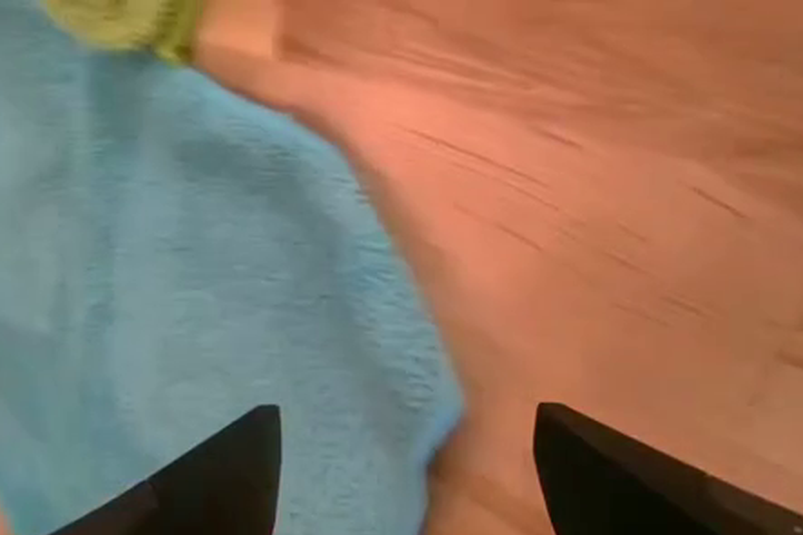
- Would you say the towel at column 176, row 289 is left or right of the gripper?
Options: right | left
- left
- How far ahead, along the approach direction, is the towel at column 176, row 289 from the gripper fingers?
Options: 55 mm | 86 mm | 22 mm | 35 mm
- 86 mm
